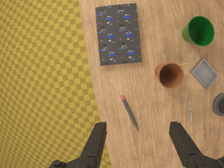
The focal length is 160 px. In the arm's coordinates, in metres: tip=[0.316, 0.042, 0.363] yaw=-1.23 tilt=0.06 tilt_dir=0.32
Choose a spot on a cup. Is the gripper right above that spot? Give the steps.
Cup: pixel (170, 74)
Where the gripper would land: (129, 73)
Offset right in the picture ≈ 0.130 m
Offset up in the picture ≈ -0.002 m
Picture right, in the arm's axes = (cos(yaw), sin(yaw)) = (cos(-1.23), sin(-1.23)) = (0.334, -0.942)
Picture up, in the arm's axes = (-sin(yaw), cos(yaw)) = (0.942, 0.334)
Move = offset right × picture right + offset up × picture up = 0.130 × (0.334, -0.942) + (-0.002) × (0.942, 0.334) = (0.042, -0.123) m
Goal = tip + move = (0.316, 0.042) + (0.042, -0.123) = (0.358, -0.081) m
Distance to move = √(0.042² + (-0.123)²) = 0.130 m
Lined up (within 0.02 m)? 0.130 ≥ 0.02, so no
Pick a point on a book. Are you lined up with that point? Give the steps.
Book: pixel (118, 34)
Where the gripper would land: (129, 73)
Offset right in the picture ≈ -0.036 m
Offset up in the picture ≈ 0.125 m
Picture right, in the arm's axes = (cos(yaw), sin(yaw)) = (cos(-1.23), sin(-1.23)) = (0.334, -0.942)
Picture up, in the arm's axes = (-sin(yaw), cos(yaw)) = (0.942, 0.334)
Move = offset right × picture right + offset up × picture up = -0.036 × (0.334, -0.942) + 0.125 × (0.942, 0.334) = (0.106, 0.076) m
Goal = tip + move = (0.316, 0.042) + (0.106, 0.076) = (0.422, 0.118) m
Distance to move = √(0.106² + 0.076²) = 0.130 m
Lined up (within 0.02 m)? 0.130 ≥ 0.02, so no
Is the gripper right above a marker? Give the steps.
Marker: pixel (129, 111)
Where the gripper would land: (129, 73)
Offset right in the picture ≈ -0.001 m
Offset up in the picture ≈ -0.127 m
Picture right, in the arm's axes = (cos(yaw), sin(yaw)) = (cos(-1.23), sin(-1.23)) = (0.334, -0.942)
Picture up, in the arm's axes = (-sin(yaw), cos(yaw)) = (0.942, 0.334)
Move = offset right × picture right + offset up × picture up = -0.001 × (0.334, -0.942) + (-0.127) × (0.942, 0.334) = (-0.120, -0.041) m
Goal = tip + move = (0.316, 0.042) + (-0.120, -0.041) = (0.196, 0.001) m
Distance to move = √((-0.120)² + (-0.041)²) = 0.127 m
Lined up (within 0.02 m)? 0.127 ≥ 0.02, so no
